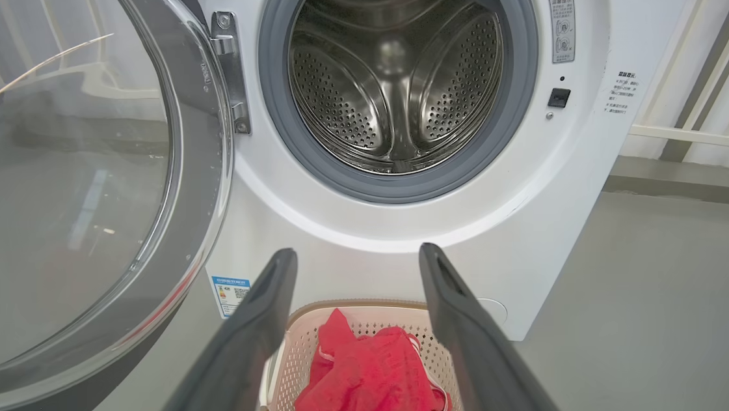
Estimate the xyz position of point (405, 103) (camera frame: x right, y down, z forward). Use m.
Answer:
(0.082, -0.202, 0.622)

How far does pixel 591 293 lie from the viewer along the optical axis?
68.2 cm

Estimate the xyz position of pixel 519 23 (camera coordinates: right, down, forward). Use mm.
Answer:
(162, -190, 317)

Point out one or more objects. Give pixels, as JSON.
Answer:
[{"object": "door", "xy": [68, 198]}]

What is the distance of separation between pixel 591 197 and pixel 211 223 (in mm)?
446

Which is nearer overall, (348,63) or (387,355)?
(387,355)

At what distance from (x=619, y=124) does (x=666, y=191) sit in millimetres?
1064

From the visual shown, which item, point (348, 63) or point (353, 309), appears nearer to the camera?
point (353, 309)

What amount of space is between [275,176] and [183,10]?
21.4cm

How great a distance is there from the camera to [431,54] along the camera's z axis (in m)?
0.572

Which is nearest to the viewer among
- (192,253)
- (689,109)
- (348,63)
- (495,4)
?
(192,253)

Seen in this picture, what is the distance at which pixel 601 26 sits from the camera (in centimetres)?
30.7

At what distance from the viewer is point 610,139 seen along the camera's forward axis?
363 mm

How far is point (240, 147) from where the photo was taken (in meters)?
0.402

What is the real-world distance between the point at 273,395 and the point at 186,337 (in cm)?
27.4

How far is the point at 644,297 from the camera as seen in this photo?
2.227 feet

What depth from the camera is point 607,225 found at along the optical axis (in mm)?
917

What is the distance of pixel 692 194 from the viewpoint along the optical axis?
104.3cm
